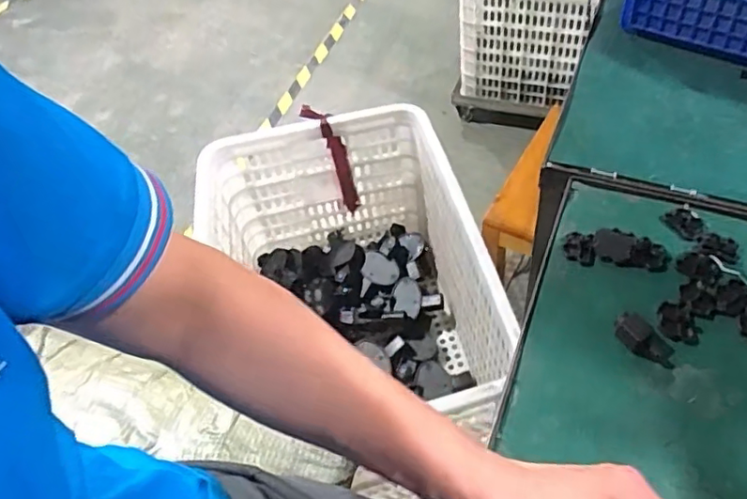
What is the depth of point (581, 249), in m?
0.473
